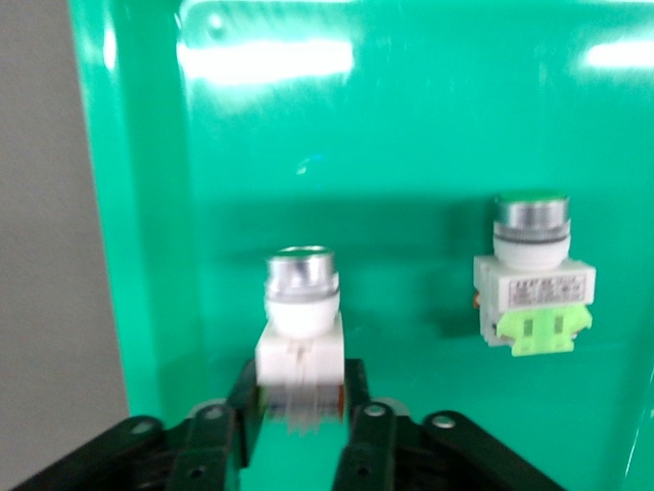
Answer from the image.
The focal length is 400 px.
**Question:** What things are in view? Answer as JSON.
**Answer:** ["green tray", "push-button switch", "push-button switch", "black gripper", "grey surface"]

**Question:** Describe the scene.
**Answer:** A black gripper reaches into a shiny green tray and has its jaws around a white push-button switch with a metal collar. A similar switch with a light green part stands to the right. A plain grey surface is visible on the left.

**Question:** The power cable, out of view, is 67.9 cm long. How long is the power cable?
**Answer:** 67.9 cm

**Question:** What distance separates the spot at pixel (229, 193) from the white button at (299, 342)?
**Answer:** 2.8 in or so.

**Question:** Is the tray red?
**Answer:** No, the tray is green.

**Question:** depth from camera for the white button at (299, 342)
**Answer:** Approximately 5.6 in.

